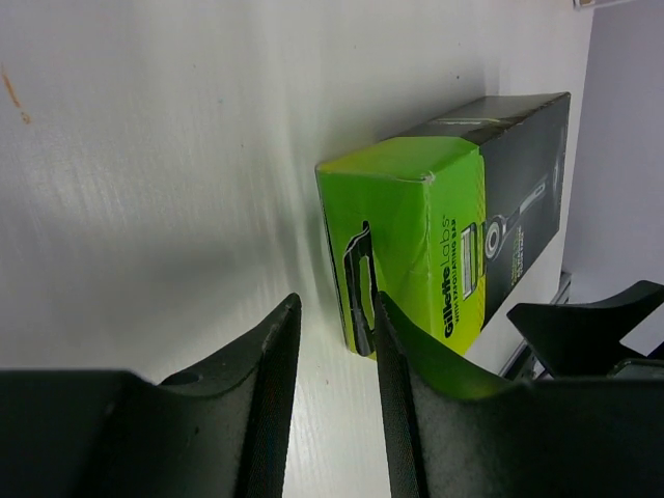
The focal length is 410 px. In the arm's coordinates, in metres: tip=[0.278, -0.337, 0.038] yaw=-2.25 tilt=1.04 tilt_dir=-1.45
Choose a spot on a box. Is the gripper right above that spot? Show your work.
Box: pixel (441, 212)
Where the gripper would land: (279, 286)
Gap right in the image ≈ 0.033 m
Gap up in the image ≈ 0.032 m
Image right, in the arm's axes = (cos(yaw), sin(yaw)) = (cos(-2.25), sin(-2.25)) = (-0.628, -0.778)
Image up, in the arm's axes = (-sin(yaw), cos(yaw)) = (0.778, -0.628)
Move = gap right × image right + gap up × image up = 0.033 × (-0.628, -0.778) + 0.032 × (0.778, -0.628) = (0.004, -0.046) m
Goal = tip + move = (0.278, -0.337) + (0.004, -0.046) = (0.282, -0.383) m
Distance to move = √(0.004² + (-0.046)²) = 0.046 m
Lined up (within 0.02 m)? 0.046 ≥ 0.02, so no
